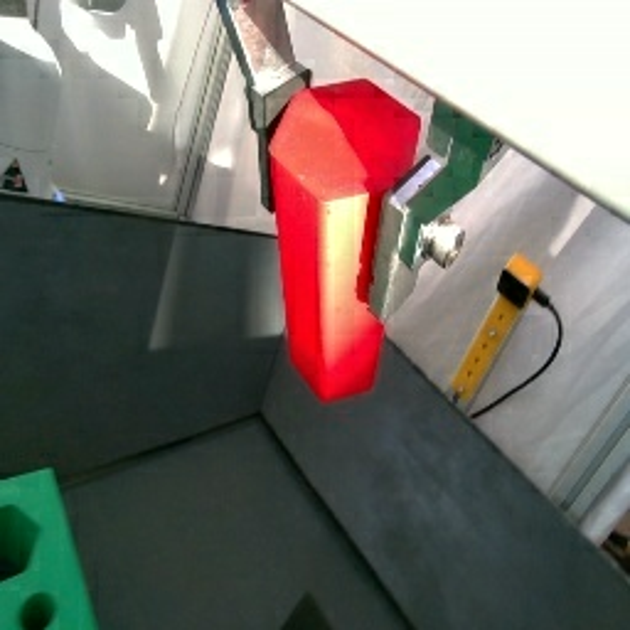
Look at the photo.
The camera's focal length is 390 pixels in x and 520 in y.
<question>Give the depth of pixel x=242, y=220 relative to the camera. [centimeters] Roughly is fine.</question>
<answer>93 centimeters</answer>
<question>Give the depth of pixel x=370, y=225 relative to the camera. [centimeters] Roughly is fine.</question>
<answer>12 centimeters</answer>
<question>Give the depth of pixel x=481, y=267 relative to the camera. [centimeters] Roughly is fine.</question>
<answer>61 centimeters</answer>
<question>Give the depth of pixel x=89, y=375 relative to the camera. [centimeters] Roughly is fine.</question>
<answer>40 centimeters</answer>
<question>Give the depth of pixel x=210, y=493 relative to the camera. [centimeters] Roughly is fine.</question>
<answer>45 centimeters</answer>
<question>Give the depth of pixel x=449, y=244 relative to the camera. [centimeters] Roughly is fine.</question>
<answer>11 centimeters</answer>
